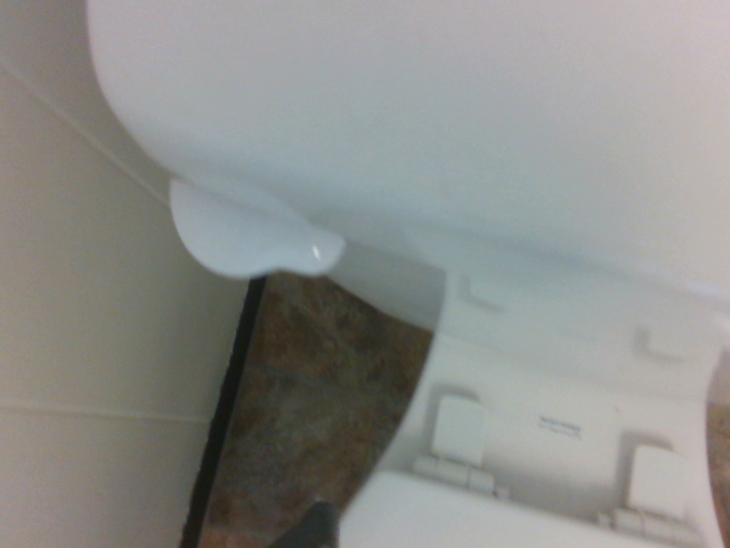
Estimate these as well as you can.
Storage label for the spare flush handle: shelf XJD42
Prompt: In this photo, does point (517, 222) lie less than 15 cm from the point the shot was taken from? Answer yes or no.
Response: No.

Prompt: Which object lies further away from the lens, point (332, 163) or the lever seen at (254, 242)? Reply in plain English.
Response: The lever seen at (254, 242) is farther.

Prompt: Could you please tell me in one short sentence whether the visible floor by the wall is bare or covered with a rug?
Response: The visible floor is bare.

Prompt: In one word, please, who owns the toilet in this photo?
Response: Unknown

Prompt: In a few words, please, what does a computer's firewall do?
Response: Blocks unwanted network traffic

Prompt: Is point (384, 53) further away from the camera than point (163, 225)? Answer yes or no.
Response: No.

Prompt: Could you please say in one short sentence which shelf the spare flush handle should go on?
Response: The spare flush handle should go on shelf XJD42.

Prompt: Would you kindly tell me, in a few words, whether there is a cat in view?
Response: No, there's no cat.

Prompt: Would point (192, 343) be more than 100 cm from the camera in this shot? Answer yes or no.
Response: No.

